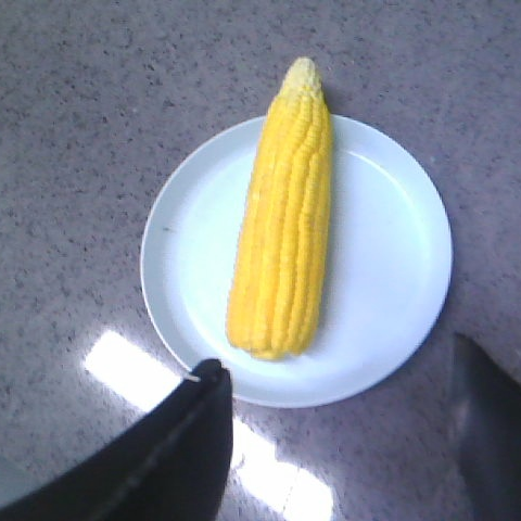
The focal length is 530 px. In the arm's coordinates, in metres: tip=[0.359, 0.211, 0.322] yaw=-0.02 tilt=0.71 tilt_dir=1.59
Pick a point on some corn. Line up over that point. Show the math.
Corn: at (275, 299)
Where the gripper would land: (359, 424)
Offset right in the image: about -0.042 m
Offset up in the image: about 0.063 m
Image right, in the arm's axes = (cos(yaw), sin(yaw)) = (cos(-0.02), sin(-0.02)) = (1.000, -0.020)
Image up, in the arm's axes = (-sin(yaw), cos(yaw)) = (0.020, 1.000)
Move = offset right * image right + offset up * image up = -0.042 * (1.000, -0.020) + 0.063 * (0.020, 1.000) = (-0.041, 0.064) m
Goal = tip + move = (0.359, 0.211) + (-0.041, 0.064) = (0.318, 0.275) m
Length of the move = sqrt((-0.041)^2 + 0.064^2) = 0.076 m
Lined up already (within 0.02 m)? 0.076 >= 0.02, so no
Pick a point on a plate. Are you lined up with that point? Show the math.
Plate: at (391, 239)
Where the gripper would land: (359, 424)
Offset right in the image: about 0.023 m
Offset up in the image: about 0.109 m
Image right, in the arm's axes = (cos(yaw), sin(yaw)) = (cos(-0.02), sin(-0.02)) = (1.000, -0.020)
Image up, in the arm's axes = (-sin(yaw), cos(yaw)) = (0.020, 1.000)
Move = offset right * image right + offset up * image up = 0.023 * (1.000, -0.020) + 0.109 * (0.020, 1.000) = (0.025, 0.109) m
Goal = tip + move = (0.359, 0.211) + (0.025, 0.109) = (0.384, 0.320) m
Length of the move = sqrt(0.025^2 + 0.109^2) = 0.112 m
Lined up (within 0.02 m)? 0.112 >= 0.02, so no
